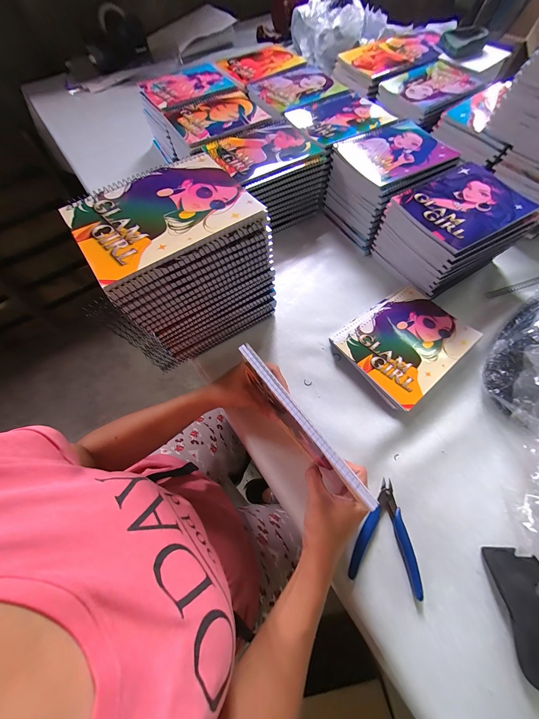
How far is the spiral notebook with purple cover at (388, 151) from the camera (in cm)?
49.6
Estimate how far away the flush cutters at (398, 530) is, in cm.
32.5
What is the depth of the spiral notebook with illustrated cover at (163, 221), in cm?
29.1
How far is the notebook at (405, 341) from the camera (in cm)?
43.2
